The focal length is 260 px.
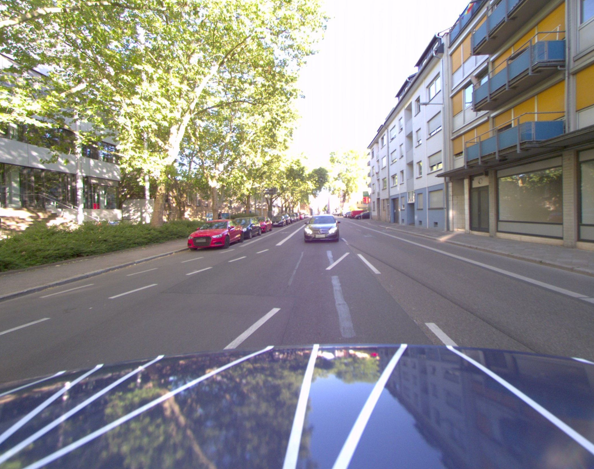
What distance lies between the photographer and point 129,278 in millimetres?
8164

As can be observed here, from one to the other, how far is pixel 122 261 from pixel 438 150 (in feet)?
64.3

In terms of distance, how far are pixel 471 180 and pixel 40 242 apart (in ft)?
64.7

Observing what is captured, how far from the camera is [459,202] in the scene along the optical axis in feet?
52.1

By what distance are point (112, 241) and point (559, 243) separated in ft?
58.5

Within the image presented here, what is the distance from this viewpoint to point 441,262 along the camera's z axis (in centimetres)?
831

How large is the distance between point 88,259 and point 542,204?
20.1m

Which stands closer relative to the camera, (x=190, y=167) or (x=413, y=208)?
(x=413, y=208)

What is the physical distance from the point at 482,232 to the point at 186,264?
1448cm

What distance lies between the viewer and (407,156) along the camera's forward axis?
2455 cm

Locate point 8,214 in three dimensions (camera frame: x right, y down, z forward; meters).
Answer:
(-15.65, -1.15, 15.49)

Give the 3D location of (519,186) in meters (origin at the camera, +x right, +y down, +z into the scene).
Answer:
(10.96, -2.35, 11.71)

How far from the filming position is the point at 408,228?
21579 mm

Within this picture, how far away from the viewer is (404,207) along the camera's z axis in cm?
2633

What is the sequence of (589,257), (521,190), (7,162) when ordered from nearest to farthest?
1. (589,257)
2. (521,190)
3. (7,162)

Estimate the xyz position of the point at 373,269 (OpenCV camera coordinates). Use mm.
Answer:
(2289, 998, 7524)

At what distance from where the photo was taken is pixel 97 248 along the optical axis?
11.1 m

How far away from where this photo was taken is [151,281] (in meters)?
7.56

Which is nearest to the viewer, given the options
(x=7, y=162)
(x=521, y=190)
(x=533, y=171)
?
(x=533, y=171)

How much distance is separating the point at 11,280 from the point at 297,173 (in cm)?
2716

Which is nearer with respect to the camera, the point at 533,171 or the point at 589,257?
the point at 589,257

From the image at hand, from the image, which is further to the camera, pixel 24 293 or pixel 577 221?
pixel 577 221

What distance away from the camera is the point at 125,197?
117 feet
